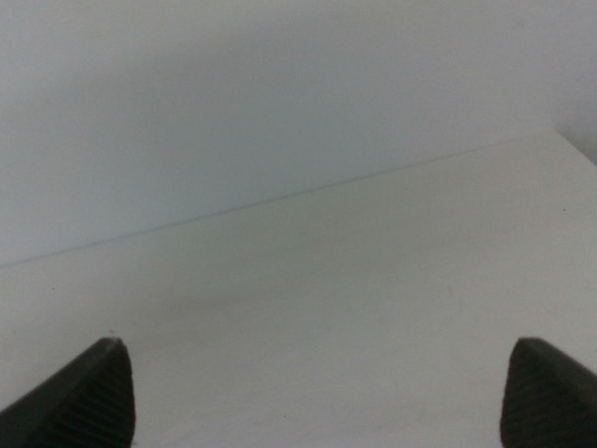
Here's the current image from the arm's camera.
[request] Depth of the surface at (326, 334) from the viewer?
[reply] 447 millimeters
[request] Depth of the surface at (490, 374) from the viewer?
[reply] 373 millimeters
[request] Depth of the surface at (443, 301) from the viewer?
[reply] 446 millimeters
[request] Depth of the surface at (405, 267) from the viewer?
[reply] 498 millimeters
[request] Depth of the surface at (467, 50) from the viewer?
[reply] 608 millimeters
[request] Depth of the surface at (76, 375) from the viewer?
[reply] 97 millimeters
